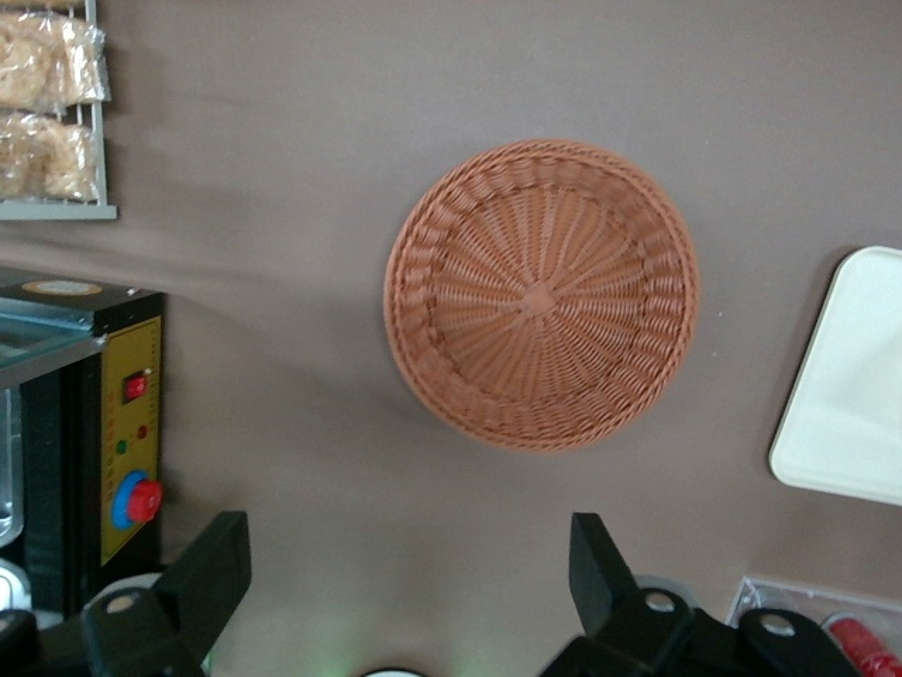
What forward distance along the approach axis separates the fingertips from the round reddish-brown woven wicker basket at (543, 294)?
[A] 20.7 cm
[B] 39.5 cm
[B] 39.5 cm
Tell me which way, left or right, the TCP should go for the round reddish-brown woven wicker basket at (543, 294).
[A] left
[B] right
[B] right
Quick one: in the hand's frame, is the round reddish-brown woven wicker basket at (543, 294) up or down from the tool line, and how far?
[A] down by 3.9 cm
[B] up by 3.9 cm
[B] up by 3.9 cm
